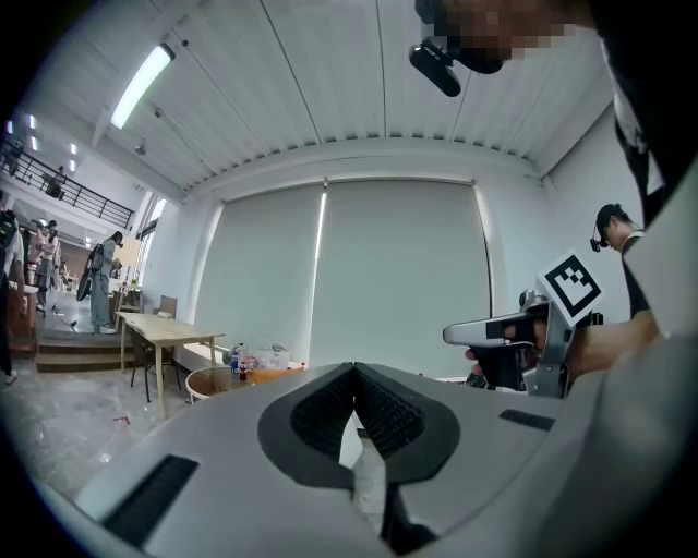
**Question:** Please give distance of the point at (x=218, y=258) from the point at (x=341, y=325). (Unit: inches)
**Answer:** 73 inches.

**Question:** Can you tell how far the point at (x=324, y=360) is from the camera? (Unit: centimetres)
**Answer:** 141 centimetres.

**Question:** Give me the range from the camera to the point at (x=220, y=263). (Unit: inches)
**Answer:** 72 inches.

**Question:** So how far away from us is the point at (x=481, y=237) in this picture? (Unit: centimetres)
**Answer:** 138 centimetres.

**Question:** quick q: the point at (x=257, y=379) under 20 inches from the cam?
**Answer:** No.

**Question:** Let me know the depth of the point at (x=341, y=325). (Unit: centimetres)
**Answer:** 145 centimetres.

